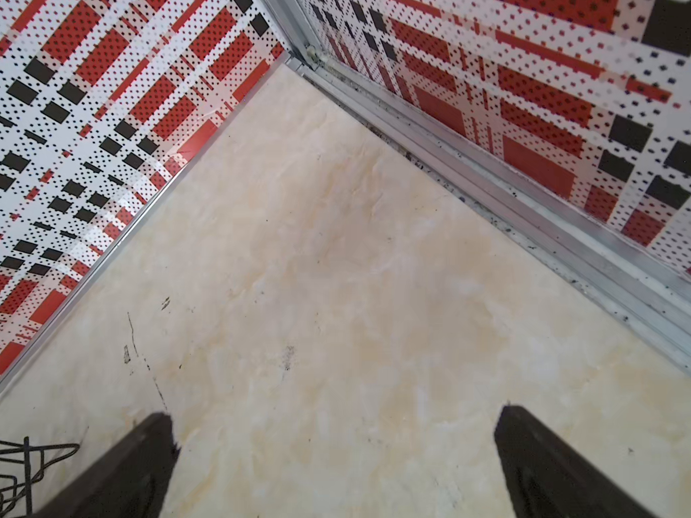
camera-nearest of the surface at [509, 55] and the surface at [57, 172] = the surface at [509, 55]
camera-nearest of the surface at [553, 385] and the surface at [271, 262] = the surface at [553, 385]
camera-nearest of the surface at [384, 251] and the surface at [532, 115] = the surface at [532, 115]
